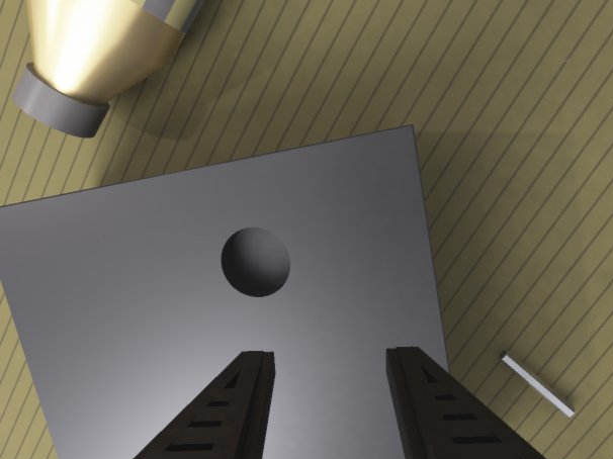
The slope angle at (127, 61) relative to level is 68 degrees.
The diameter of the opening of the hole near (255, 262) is 0.022m.
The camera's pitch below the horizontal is 75 degrees.
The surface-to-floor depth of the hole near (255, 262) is 0.009m.
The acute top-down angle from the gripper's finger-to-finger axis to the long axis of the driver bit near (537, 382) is 41 degrees.
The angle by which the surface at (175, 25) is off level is 86 degrees.
